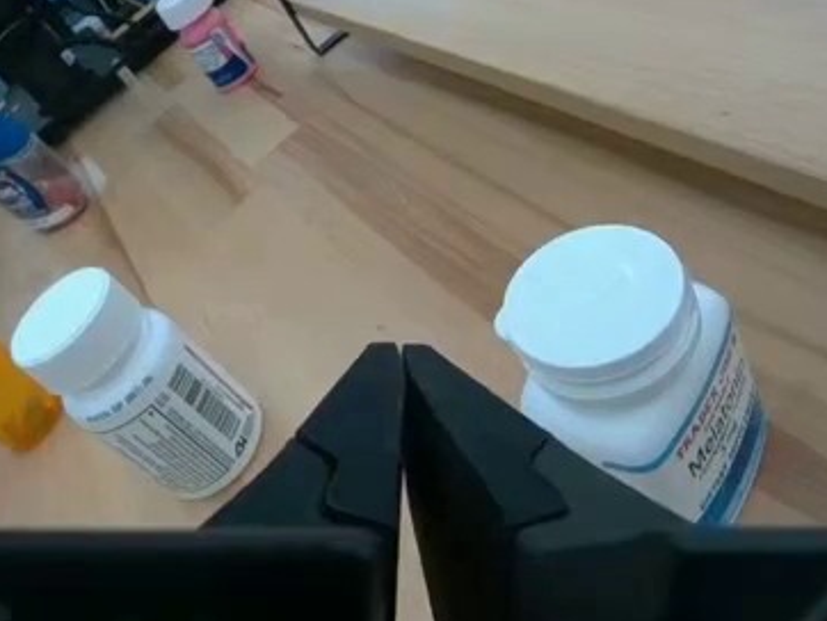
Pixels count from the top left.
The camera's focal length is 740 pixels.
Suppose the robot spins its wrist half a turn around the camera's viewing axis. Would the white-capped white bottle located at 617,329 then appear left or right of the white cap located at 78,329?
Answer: Left.
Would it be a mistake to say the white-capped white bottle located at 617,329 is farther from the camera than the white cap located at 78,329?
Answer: Yes.
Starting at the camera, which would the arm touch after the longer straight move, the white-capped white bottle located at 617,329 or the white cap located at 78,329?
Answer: The white cap.
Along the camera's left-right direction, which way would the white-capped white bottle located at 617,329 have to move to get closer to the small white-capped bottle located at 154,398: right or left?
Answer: Left.
